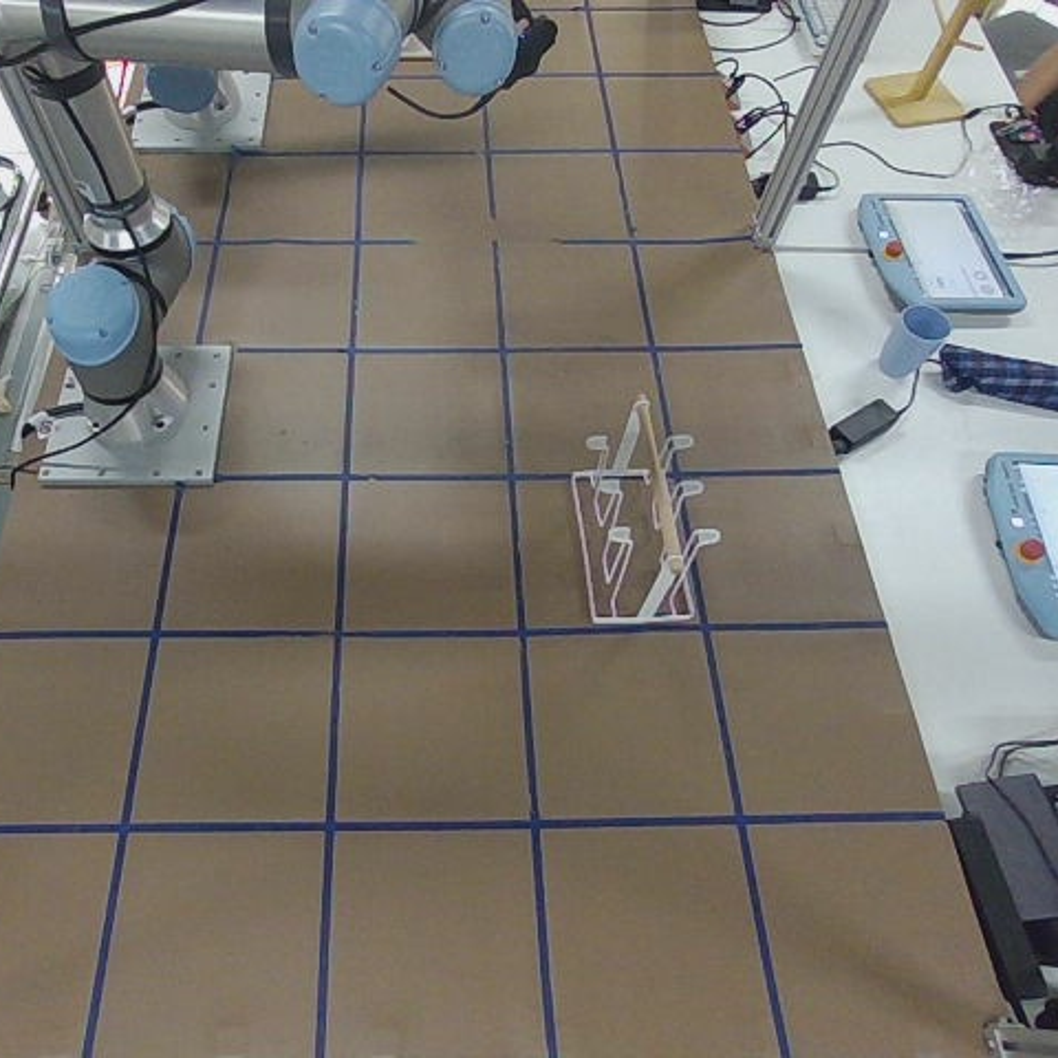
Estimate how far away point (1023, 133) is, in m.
1.653
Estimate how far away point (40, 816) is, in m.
0.951
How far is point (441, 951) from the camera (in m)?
0.880
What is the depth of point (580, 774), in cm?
97.0
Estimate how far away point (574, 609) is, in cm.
107.7
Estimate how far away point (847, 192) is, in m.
1.583
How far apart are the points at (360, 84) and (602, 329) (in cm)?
75.8
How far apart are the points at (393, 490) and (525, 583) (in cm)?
23.3
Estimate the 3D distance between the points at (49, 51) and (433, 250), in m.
0.787
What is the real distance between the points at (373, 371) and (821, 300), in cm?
81.9
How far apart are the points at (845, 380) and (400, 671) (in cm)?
90.5
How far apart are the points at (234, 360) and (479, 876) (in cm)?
82.8
